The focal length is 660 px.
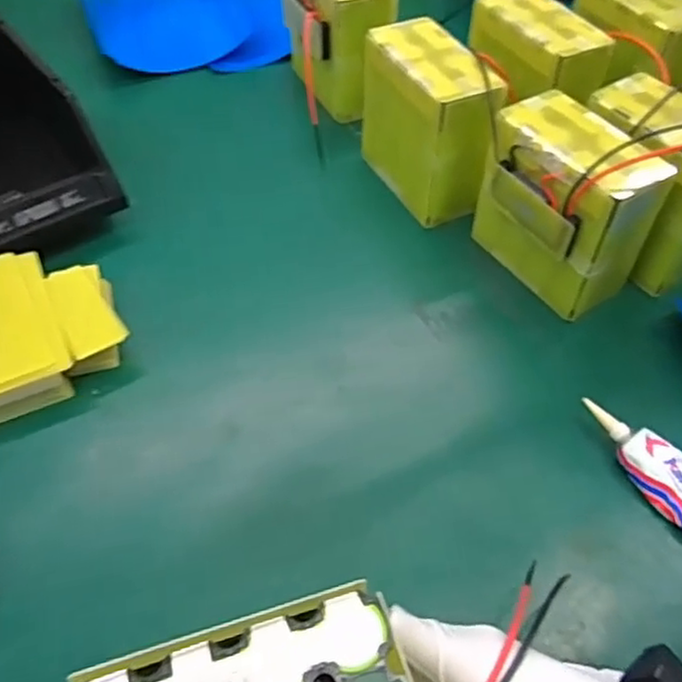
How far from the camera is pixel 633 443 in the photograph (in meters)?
0.495

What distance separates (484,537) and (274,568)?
14.8cm

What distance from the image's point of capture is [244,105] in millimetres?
819

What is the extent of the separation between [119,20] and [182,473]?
0.654m

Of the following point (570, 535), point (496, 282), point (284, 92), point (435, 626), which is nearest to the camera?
point (435, 626)

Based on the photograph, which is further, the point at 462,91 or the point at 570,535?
the point at 462,91

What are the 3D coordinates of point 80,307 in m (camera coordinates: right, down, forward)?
(-0.220, -0.028, 0.572)

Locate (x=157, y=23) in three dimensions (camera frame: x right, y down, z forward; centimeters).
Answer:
(-23.8, -41.2, 87.2)

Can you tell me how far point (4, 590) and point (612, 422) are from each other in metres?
0.453

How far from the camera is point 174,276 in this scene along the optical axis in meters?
0.627

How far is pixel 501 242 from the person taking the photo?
63.2 cm

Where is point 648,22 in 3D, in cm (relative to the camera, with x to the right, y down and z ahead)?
(32.5, -33.7, 68.3)

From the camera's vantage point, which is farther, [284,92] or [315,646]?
[284,92]

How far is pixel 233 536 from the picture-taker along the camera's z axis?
467 mm

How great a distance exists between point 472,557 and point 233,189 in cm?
45.1

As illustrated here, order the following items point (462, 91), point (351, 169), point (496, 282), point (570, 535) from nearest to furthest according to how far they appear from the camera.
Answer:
point (570, 535) < point (462, 91) < point (496, 282) < point (351, 169)

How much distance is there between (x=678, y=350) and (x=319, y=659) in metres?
0.423

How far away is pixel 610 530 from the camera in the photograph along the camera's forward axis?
0.478 metres

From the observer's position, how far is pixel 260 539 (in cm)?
46.4

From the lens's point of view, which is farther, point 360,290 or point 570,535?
point 360,290

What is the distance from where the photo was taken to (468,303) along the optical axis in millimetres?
616

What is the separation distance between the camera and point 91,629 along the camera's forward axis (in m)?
0.434

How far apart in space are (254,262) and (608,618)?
16.52 inches
